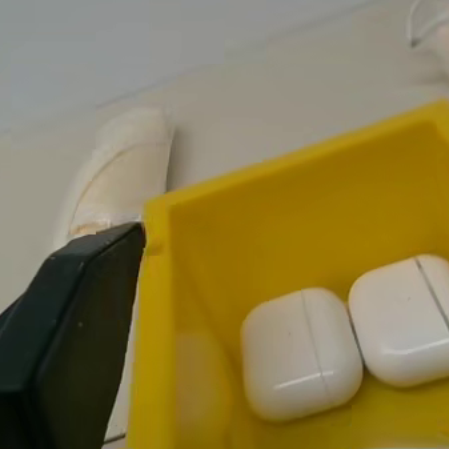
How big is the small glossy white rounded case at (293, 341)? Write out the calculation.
True size ≈ 4.3 cm
Opposite edges: (280, 297), (314, 412)
Size in pixels = √((314 - 280)² + (412 - 297)²) = 120 px
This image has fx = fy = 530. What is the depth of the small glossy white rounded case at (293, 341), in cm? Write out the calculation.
Depth = focal length · true size / size in pixels = 530 · 4.3 / 120 = 19.0 cm
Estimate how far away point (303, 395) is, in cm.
17.4
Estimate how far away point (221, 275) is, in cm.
19.0
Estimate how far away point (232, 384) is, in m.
0.175
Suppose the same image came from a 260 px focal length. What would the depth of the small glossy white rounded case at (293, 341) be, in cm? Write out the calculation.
Depth = focal length · true size / size in pixels = 260 · 4.3 / 120 = 9.3 cm
